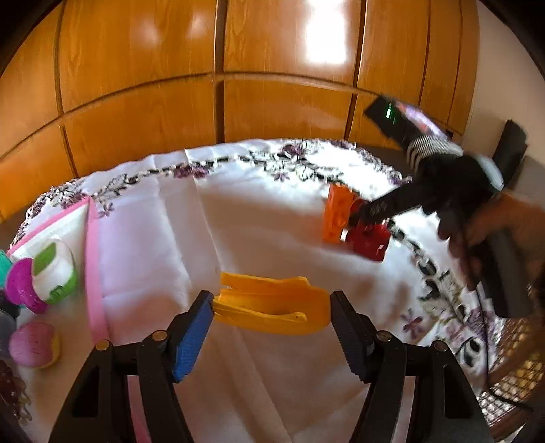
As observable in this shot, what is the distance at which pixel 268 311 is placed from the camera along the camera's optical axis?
0.112 m

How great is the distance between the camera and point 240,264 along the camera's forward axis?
18.6cm

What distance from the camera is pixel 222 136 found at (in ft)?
1.491

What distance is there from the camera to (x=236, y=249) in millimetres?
200

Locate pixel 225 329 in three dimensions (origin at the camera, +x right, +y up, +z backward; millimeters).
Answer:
(-33, -65, -138)

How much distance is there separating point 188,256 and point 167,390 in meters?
0.151

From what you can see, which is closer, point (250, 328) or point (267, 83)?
point (250, 328)

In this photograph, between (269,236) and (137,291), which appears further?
(269,236)

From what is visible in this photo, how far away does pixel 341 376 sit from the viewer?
11.4 centimetres

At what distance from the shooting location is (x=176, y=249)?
0.189m

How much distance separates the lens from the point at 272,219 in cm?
23.9

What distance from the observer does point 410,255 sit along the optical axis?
0.687ft

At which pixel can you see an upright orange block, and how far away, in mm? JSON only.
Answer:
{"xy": [337, 214], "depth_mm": 200}

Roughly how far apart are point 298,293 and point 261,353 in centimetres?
5.4

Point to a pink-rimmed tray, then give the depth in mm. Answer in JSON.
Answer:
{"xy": [93, 272], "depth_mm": 153}

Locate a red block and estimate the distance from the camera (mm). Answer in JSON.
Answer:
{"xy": [369, 242], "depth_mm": 197}

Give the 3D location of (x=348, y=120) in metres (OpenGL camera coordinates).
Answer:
(0.242, 0.366, -0.545)

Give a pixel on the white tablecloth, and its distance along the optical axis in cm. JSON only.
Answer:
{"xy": [245, 231], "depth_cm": 22.0}

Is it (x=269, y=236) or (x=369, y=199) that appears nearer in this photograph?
(x=269, y=236)

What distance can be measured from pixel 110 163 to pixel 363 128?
2.431 feet

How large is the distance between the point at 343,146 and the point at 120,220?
496 mm
